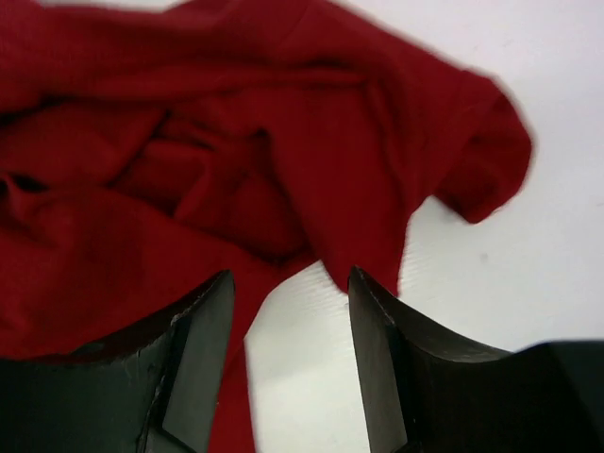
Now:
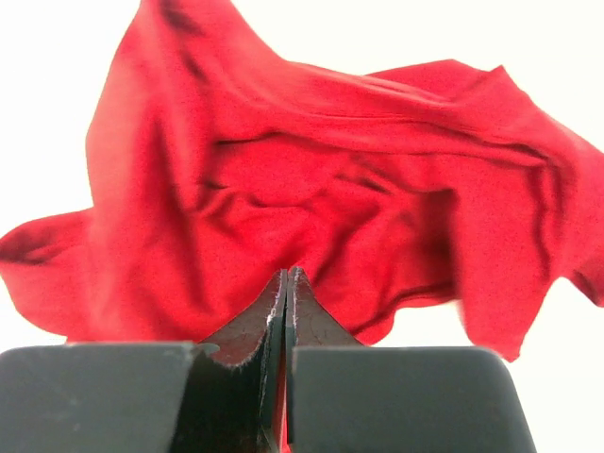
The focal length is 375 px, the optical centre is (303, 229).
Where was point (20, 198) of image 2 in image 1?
out of view
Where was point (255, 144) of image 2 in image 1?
[34, 118]
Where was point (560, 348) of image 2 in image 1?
[445, 276]
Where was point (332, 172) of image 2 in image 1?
[141, 134]
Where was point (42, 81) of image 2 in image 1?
out of view
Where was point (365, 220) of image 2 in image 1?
[195, 183]
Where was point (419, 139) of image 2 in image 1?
[216, 74]
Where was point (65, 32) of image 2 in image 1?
out of view
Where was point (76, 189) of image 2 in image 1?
out of view
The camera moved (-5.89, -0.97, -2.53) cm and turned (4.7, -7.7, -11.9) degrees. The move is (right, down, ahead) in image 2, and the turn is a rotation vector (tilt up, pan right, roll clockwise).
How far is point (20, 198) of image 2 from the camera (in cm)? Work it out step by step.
Match in image 1: out of view, so can't triangulate
Depth ≈ 24.2 cm
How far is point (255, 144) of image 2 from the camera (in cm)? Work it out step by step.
Match in image 1: (34, 118)
Lens distortion: small
Without the rotation = (34, 118) rotated by (-4.7, 7.7, 11.9) degrees = (131, 115)
Parallax in x = 131 − 255 = -124 px
Pixels from centre = 131 − 303 = -172 px
Depth = (focal length × move right − pixels from centre × move ahead) / parallax = (375 × (-5.89) − (-172) × (-2.53)) / (-124) = (-2208.75 − 435.16) / (-124) = -2643.91 / (-124) = 21.3 cm
